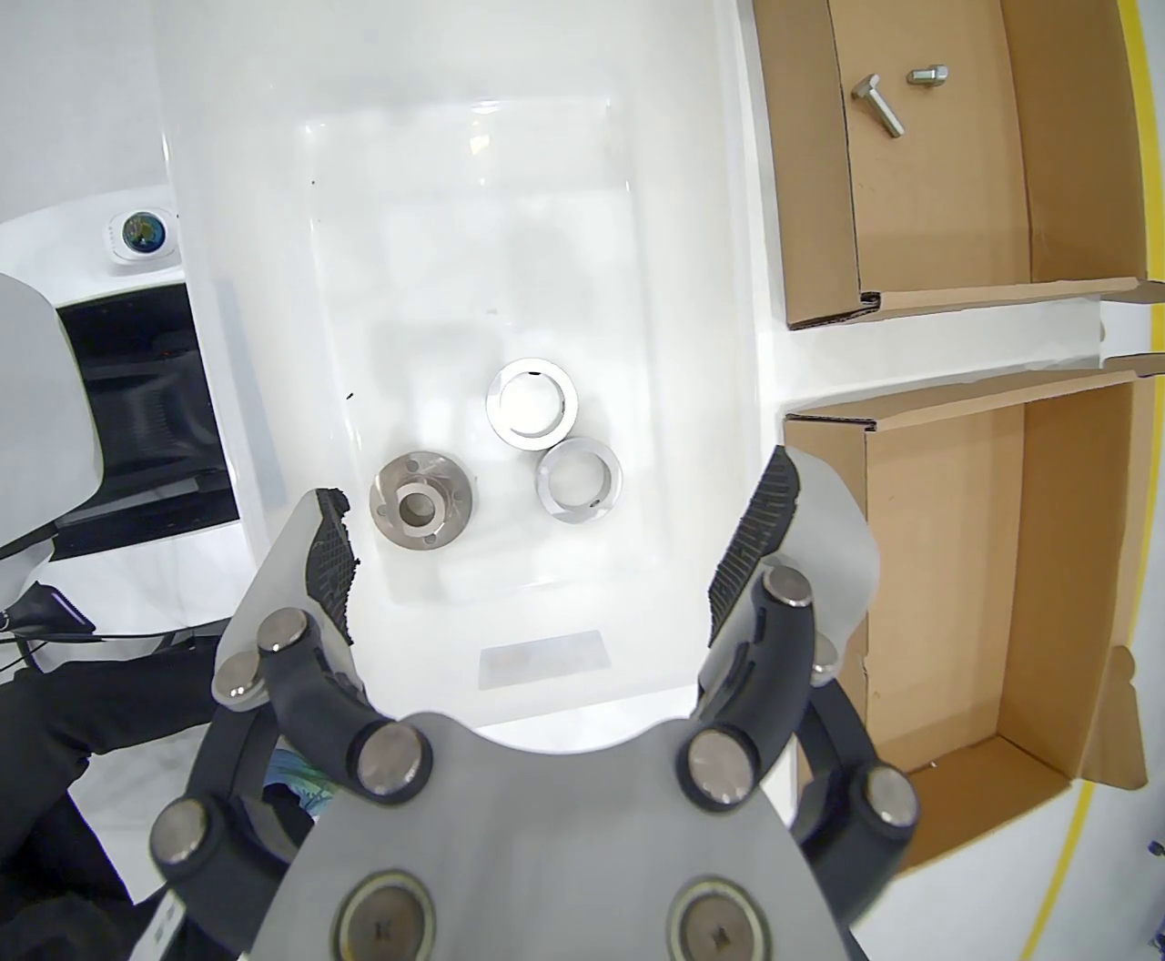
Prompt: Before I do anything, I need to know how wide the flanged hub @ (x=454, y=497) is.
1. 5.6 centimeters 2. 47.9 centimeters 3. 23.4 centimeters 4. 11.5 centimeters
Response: 1. 5.6 centimeters

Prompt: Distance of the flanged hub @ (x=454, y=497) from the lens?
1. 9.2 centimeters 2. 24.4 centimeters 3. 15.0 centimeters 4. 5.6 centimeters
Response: 2. 24.4 centimeters

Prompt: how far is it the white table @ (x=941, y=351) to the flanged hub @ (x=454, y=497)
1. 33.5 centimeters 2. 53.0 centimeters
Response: 1. 33.5 centimeters

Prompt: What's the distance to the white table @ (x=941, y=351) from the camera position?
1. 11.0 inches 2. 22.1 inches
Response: 1. 11.0 inches

